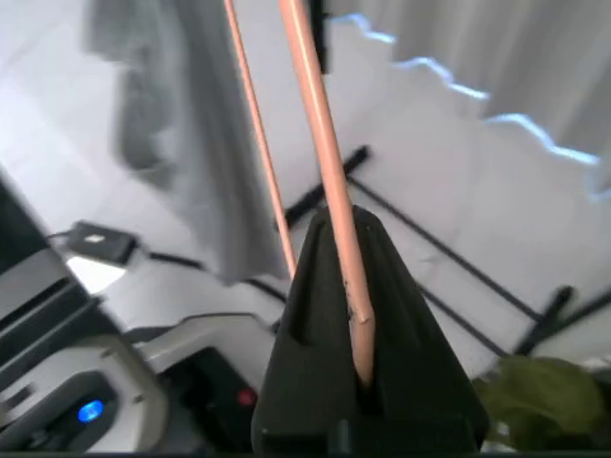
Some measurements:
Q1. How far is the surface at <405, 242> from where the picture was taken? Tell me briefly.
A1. Its depth is about 120 cm.

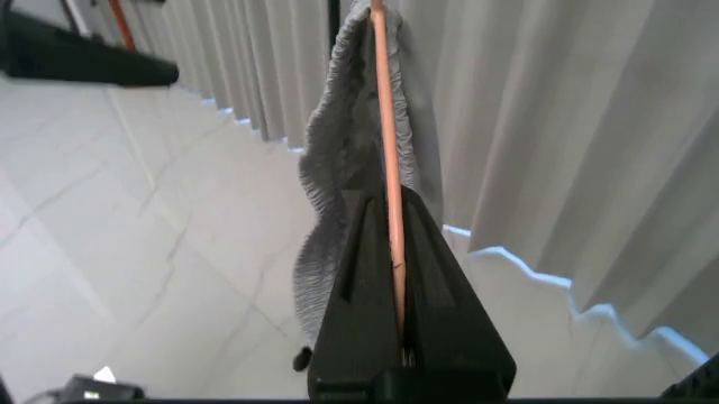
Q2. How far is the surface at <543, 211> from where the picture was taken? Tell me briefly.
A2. Its depth is about 123 cm.

